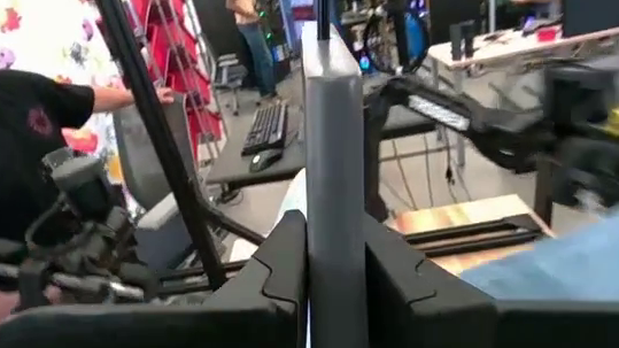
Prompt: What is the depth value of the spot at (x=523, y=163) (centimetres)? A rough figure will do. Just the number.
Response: 49

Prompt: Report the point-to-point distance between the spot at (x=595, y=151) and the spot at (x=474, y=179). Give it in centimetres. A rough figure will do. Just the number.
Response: 231

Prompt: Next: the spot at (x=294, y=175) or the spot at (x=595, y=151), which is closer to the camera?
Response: spot at (x=595, y=151)

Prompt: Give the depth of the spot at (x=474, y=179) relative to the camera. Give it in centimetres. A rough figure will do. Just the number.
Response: 253

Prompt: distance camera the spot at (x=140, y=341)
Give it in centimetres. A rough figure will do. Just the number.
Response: 3

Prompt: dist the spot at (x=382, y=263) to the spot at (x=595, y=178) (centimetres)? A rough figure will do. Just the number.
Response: 39

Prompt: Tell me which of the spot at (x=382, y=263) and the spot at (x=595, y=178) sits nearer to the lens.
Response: spot at (x=382, y=263)

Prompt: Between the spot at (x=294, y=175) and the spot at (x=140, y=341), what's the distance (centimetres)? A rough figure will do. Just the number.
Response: 113

